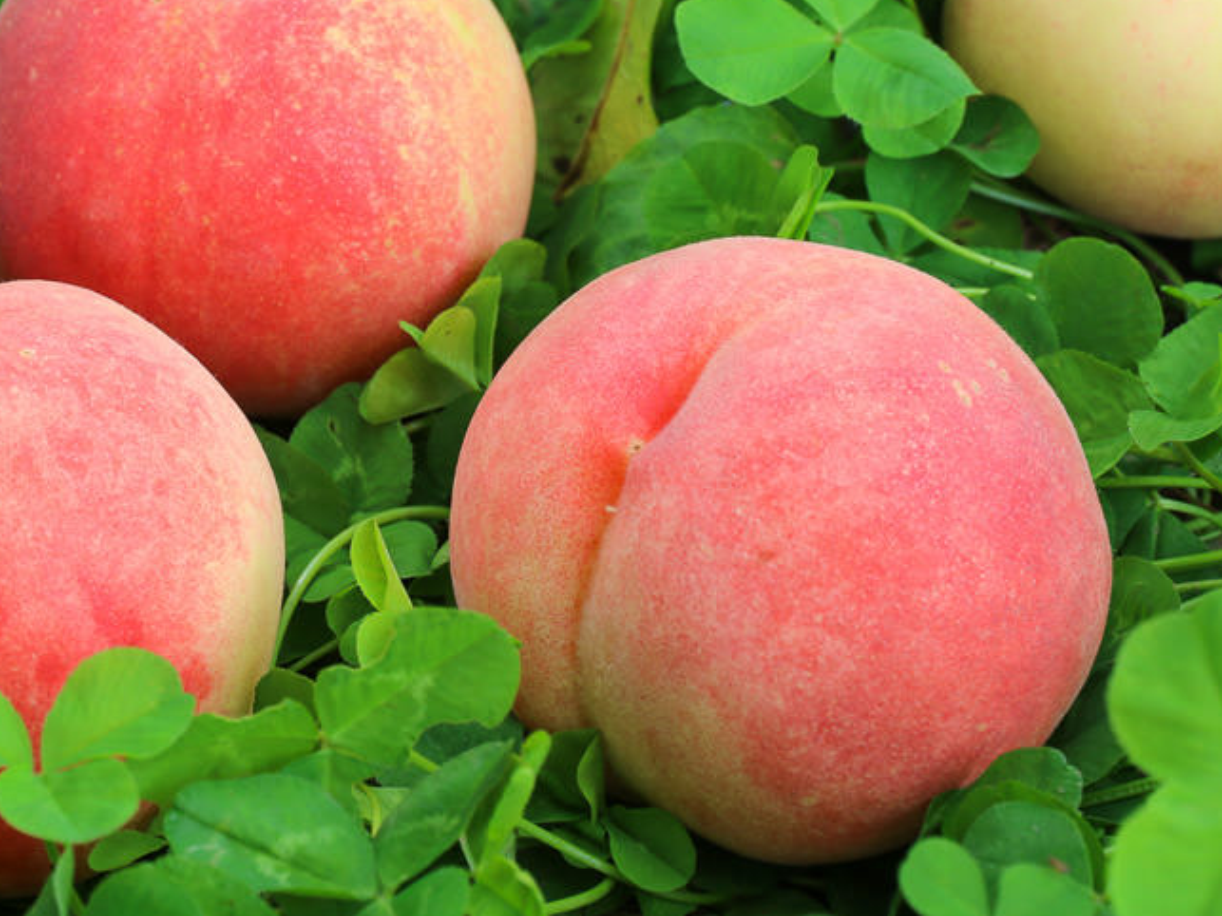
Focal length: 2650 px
Query: How long is it, the green leaf at (274,837) (centimetres)? A rough figure will do.
Result: 2
Query: Which of the clover stem at (1080,219) and the green leaf at (274,837) is at the greater distance from the camera?
Result: clover stem
